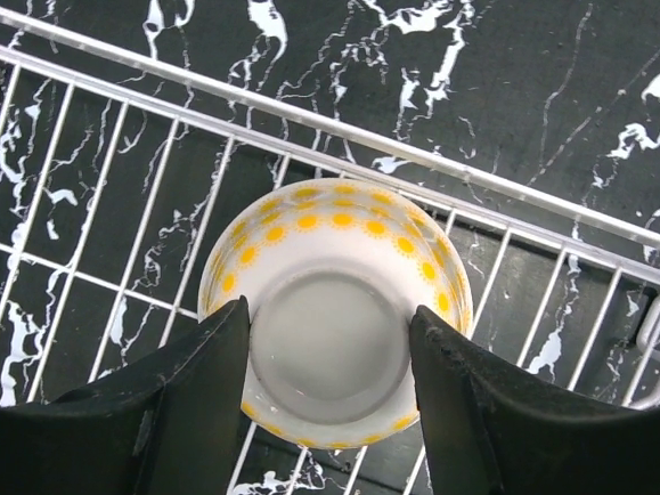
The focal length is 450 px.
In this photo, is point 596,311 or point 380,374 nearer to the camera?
point 380,374

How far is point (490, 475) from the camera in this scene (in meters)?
0.07

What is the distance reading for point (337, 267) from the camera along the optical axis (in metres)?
0.14

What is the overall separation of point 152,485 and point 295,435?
0.09 m

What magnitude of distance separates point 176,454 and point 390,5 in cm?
24.1

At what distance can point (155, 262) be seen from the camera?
252mm

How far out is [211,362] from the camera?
10.3 centimetres

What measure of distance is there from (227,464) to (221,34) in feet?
0.72

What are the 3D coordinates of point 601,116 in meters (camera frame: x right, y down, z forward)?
(0.146, -0.070, 0.238)

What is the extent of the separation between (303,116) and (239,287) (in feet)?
0.20

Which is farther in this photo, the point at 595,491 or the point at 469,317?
the point at 469,317

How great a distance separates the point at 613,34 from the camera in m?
0.24

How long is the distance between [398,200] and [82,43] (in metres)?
0.12

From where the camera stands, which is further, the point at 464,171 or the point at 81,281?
the point at 81,281

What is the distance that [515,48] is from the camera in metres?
0.24

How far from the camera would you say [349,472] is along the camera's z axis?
25.0 cm

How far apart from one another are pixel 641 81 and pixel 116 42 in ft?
0.94

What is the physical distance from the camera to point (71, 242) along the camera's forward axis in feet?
0.83

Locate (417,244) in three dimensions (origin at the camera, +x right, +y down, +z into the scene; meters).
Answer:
(0.031, -0.001, 0.160)

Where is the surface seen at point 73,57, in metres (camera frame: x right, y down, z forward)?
(-0.143, -0.106, 0.251)

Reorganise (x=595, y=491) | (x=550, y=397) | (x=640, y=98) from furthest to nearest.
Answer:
1. (x=640, y=98)
2. (x=550, y=397)
3. (x=595, y=491)

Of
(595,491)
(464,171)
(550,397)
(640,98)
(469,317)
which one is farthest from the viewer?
(640,98)

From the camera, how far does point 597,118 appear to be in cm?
23.8
